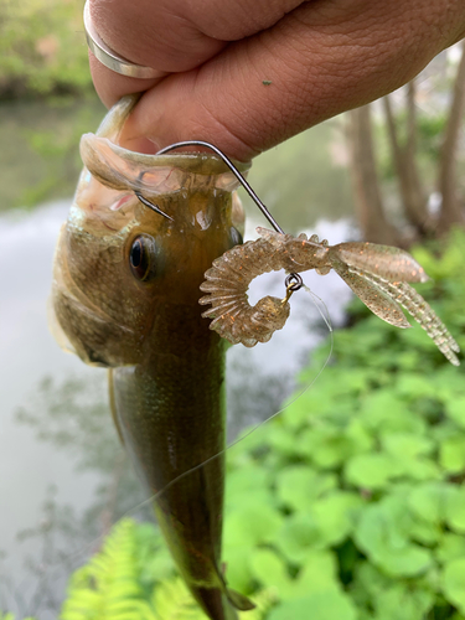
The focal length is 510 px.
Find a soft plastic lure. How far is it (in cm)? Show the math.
Position in the image: (319, 256)
Edges: (202, 283), (425, 280)
Apparent size = sqrt((425 - 202)^2 + (283 - 280)^2) = 223 px
Actual size: about 5.5 cm
Depth = focal length * actual size / apparent size = 510 * 5.5 / 223 = 12.6 cm
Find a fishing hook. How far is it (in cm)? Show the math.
Position in the image: (293, 277)
Edges: (176, 143), (303, 283)
Apparent size = sqrt((303 - 176)^2 + (283 - 143)^2) = 189 px
Actual size: about 4.9 cm
Depth = focal length * actual size / apparent size = 510 * 4.9 / 189 = 13.2 cm
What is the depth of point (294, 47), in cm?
13.6
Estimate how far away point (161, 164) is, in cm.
14.0
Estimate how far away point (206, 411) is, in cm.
17.4
